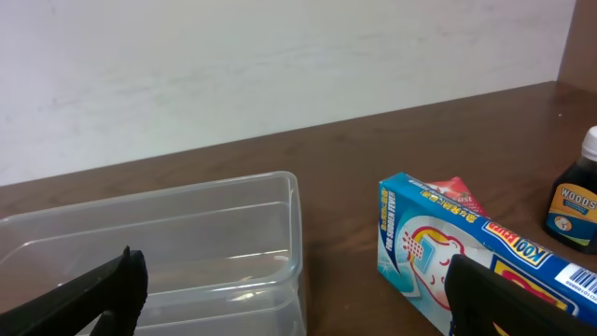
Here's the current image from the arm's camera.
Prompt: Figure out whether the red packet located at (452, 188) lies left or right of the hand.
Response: right

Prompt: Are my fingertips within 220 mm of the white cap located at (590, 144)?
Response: no

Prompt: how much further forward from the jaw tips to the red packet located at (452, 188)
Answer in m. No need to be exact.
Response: 0.22 m

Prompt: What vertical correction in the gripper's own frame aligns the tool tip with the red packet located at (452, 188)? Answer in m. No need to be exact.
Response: down 0.09 m

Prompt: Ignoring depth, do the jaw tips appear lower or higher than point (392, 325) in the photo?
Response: higher

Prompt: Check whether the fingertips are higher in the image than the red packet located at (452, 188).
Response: no

